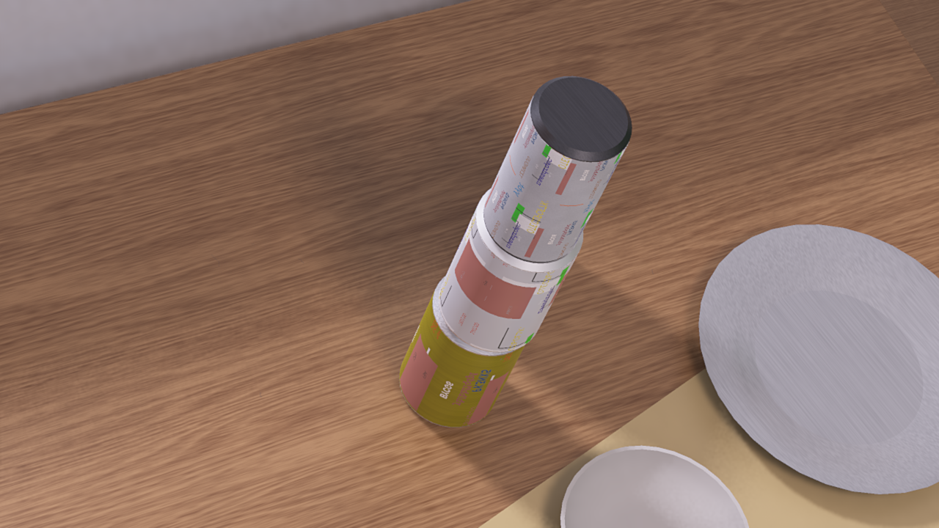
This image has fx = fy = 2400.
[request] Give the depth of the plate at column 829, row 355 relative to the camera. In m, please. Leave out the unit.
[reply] 1.87
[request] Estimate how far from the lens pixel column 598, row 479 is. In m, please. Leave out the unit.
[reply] 1.73
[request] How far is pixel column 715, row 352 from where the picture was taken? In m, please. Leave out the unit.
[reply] 1.82
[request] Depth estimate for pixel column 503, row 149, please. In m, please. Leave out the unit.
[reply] 1.90
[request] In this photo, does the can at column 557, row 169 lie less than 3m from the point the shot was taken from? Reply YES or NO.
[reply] YES
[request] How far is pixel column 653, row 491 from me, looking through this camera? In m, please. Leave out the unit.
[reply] 1.75
